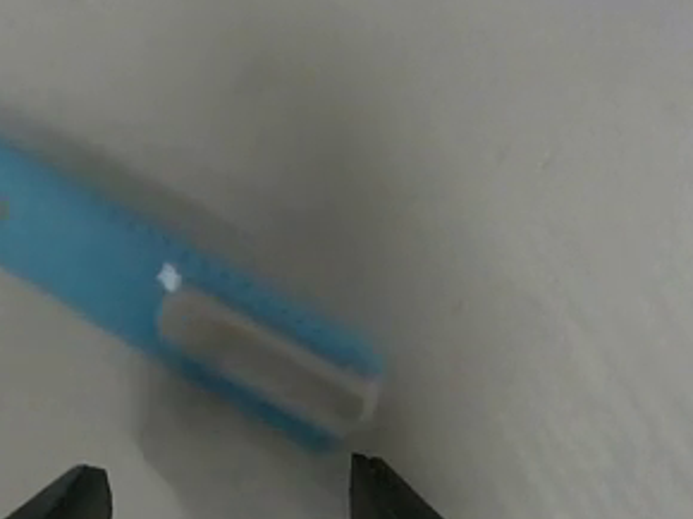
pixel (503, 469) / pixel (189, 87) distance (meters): 0.08
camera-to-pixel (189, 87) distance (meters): 0.15
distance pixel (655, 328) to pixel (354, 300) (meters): 0.04
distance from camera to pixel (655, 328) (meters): 0.14
